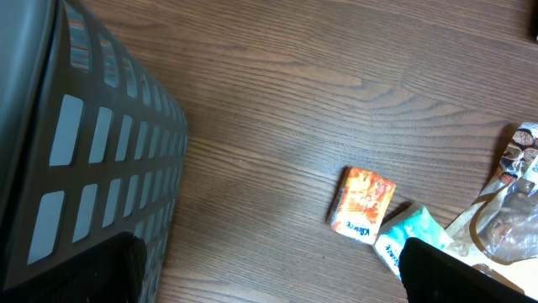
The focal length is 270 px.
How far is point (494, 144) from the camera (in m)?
0.328
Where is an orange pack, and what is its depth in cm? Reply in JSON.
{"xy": [361, 202], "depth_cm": 30.5}
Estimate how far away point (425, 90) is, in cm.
33.2
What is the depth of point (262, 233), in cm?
33.4
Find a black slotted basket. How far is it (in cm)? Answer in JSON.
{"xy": [99, 82], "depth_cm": 11.6}
